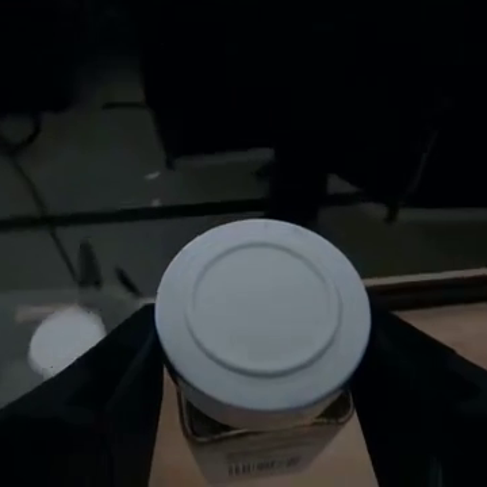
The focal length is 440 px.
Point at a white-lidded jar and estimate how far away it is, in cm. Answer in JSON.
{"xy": [263, 303], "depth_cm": 9.0}
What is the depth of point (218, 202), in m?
1.849
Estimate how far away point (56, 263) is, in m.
1.600
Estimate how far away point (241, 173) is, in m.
1.982
